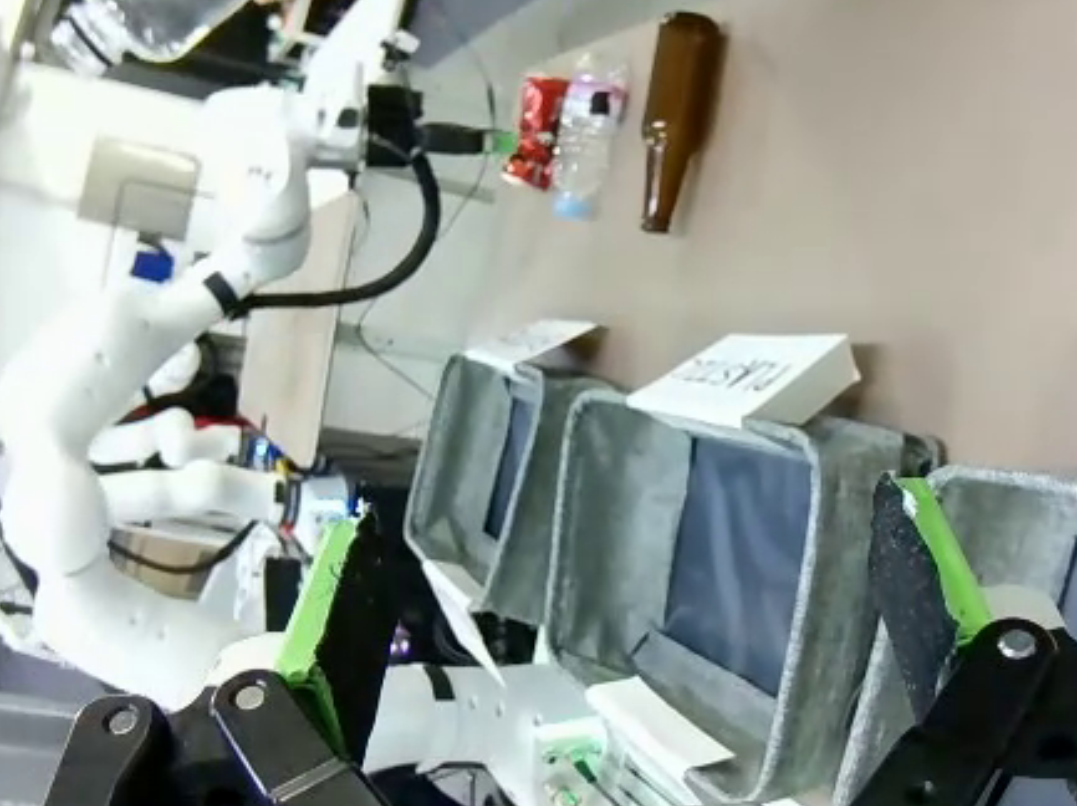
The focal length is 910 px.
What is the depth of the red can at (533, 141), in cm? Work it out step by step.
Real span ≈ 12.7 cm
Opposite edges: (525, 185), (545, 78)
Apparent span = sqrt((545 - 525)^2 + (185 - 78)^2) = 109 px
Depth = focal length * real span / apparent span = 910 * 12.7 / 109 = 106.0 cm
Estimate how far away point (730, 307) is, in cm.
70.4
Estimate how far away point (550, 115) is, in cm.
101.1
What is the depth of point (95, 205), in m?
5.070
